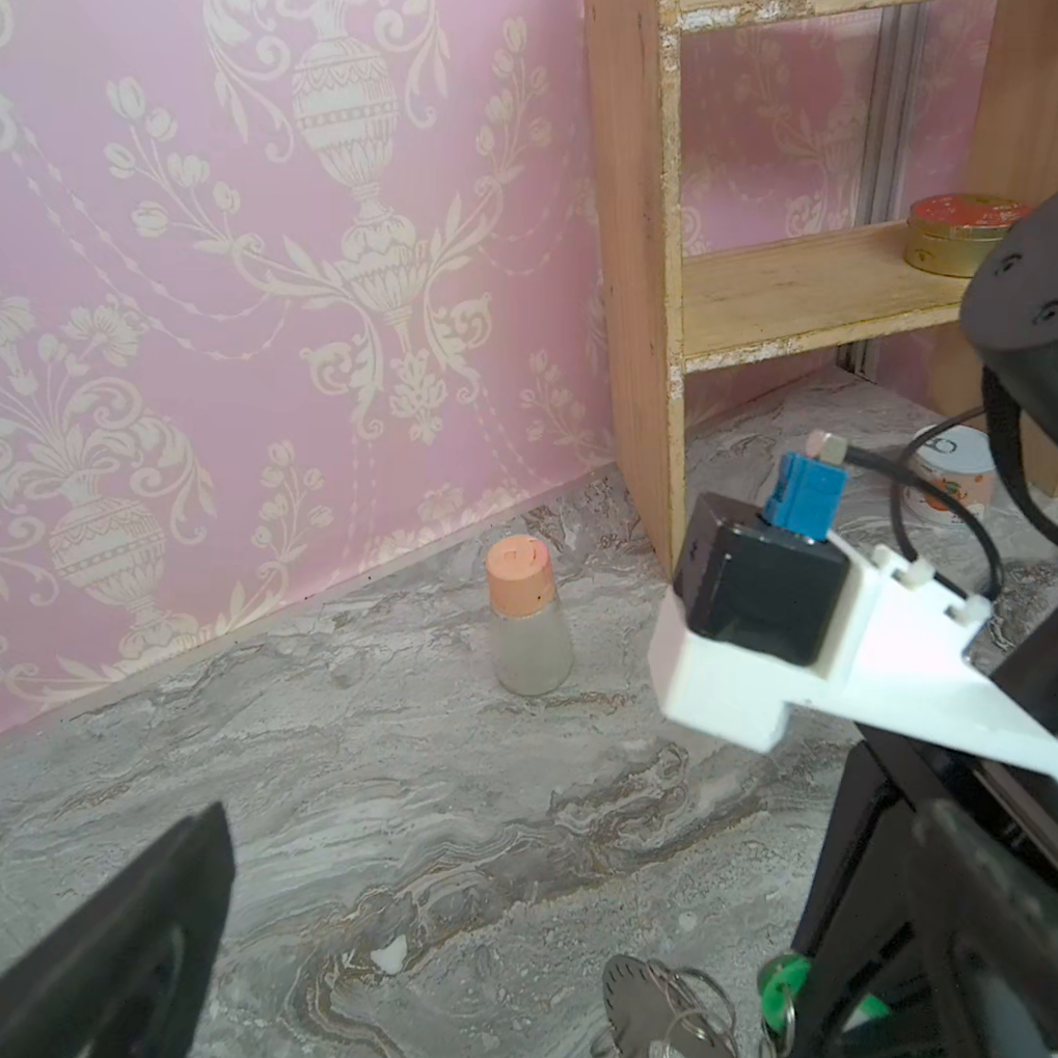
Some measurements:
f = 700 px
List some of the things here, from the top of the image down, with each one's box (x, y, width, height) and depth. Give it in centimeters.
- wooden shelf: [683, 222, 284, 151]; 59.7 cm
- clear plastic container: [486, 535, 88, 162]; 53.4 cm

